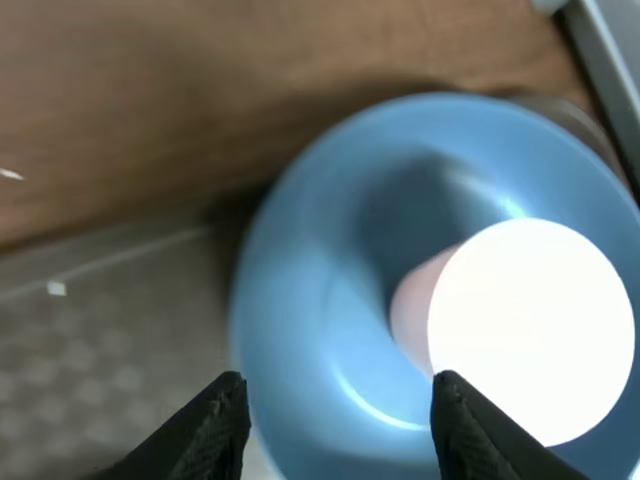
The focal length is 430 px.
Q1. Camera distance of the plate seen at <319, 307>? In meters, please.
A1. 0.215 meters

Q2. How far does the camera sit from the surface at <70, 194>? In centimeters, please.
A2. 21.4 centimeters

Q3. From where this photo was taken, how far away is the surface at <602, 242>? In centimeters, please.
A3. 20.8 centimeters

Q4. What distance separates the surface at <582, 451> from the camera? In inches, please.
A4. 7.7 inches

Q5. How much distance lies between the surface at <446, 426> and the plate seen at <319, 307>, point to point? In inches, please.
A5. 5.3 inches

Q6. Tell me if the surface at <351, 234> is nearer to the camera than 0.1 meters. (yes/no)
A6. no

